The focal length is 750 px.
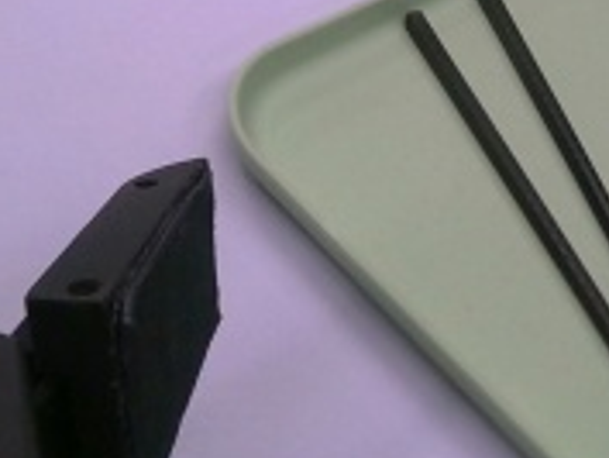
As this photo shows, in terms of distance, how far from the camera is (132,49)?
0.812 feet

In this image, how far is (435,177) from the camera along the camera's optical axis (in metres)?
0.224

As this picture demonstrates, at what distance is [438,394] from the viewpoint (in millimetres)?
189

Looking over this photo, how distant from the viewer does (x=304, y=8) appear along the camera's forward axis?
0.886ft

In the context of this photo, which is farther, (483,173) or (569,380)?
(483,173)

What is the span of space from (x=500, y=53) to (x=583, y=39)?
3.7 centimetres

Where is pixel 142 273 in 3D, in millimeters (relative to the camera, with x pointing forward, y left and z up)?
(78, 16, -5)

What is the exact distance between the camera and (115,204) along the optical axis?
0.304 ft

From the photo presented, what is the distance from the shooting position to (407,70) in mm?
250

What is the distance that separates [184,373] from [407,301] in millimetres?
109

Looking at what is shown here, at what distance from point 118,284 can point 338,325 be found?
0.418ft

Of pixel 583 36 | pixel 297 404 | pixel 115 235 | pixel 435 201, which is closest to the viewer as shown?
pixel 115 235

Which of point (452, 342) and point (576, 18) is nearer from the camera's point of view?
point (452, 342)

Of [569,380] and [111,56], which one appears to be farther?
[111,56]

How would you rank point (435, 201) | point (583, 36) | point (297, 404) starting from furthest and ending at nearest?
point (583, 36), point (435, 201), point (297, 404)

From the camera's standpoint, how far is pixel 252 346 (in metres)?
0.192

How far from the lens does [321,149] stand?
225 millimetres

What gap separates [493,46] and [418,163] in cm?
6.8

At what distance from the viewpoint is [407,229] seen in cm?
21.2

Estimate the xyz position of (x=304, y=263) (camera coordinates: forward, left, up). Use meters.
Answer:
(0.208, -0.001, -0.009)

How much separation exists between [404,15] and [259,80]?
66mm

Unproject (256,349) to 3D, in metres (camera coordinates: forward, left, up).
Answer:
(0.192, 0.012, -0.030)
